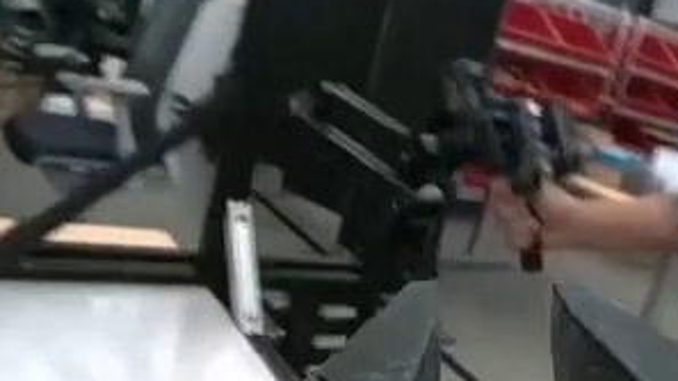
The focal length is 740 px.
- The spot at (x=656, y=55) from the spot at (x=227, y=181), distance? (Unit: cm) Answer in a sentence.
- The direct distance between the spot at (x=656, y=55) and the spot at (x=227, y=181) works out to 441.4 centimetres.
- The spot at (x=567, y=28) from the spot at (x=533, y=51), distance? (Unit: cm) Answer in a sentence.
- The direct distance between the spot at (x=567, y=28) and the spot at (x=533, y=51) works out to 27.9 centimetres.
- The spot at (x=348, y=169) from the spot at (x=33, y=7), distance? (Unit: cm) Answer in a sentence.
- The direct distance between the spot at (x=348, y=169) and the spot at (x=33, y=7) works out to 52.9 centimetres.
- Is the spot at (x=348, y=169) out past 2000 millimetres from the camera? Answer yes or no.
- No.
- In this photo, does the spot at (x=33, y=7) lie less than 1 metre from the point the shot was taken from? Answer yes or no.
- Yes.
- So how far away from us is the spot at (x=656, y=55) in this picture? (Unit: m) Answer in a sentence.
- The camera is separated from the spot at (x=656, y=55) by 4.590 metres.
